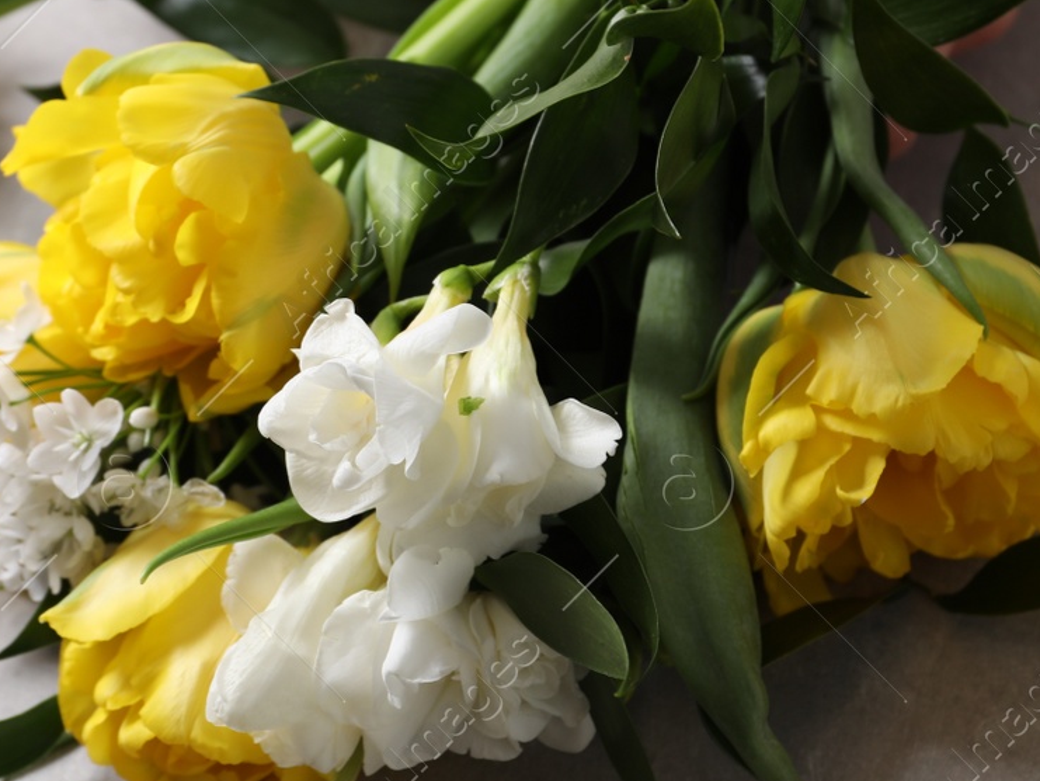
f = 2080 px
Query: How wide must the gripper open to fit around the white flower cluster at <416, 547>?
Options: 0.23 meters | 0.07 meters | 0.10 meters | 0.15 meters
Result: 0.07 meters
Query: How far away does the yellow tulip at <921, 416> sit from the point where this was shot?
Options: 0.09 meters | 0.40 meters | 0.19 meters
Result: 0.40 meters
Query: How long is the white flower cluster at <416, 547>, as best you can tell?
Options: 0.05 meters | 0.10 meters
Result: 0.10 meters
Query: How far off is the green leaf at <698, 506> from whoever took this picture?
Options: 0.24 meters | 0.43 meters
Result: 0.43 meters
